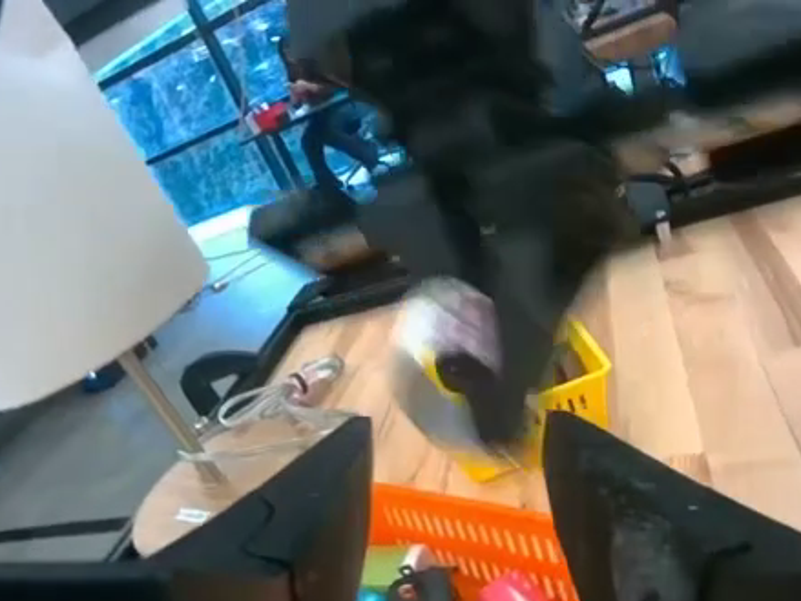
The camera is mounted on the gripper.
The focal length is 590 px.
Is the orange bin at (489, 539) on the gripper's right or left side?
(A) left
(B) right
(B)
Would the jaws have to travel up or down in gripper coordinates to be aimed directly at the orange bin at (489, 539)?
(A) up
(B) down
(B)
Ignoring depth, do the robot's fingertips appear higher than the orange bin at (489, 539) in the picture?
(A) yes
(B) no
(A)
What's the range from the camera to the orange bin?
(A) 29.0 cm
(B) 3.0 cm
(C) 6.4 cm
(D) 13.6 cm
(A)
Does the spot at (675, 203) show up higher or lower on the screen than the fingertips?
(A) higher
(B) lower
(A)
